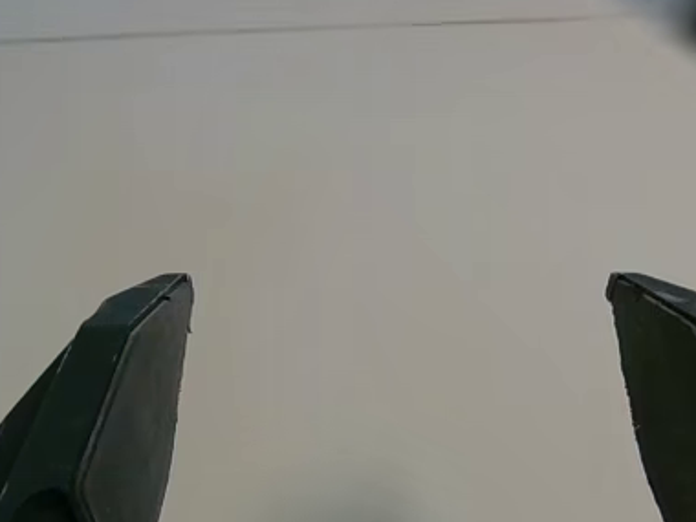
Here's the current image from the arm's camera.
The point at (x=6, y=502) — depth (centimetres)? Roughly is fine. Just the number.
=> 7
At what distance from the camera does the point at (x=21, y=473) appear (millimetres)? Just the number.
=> 75
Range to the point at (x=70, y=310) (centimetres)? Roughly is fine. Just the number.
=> 24
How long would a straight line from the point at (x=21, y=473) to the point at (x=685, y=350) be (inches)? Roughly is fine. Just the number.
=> 3
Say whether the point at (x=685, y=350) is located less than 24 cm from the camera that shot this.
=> yes
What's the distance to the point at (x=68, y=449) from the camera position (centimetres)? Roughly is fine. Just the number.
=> 8
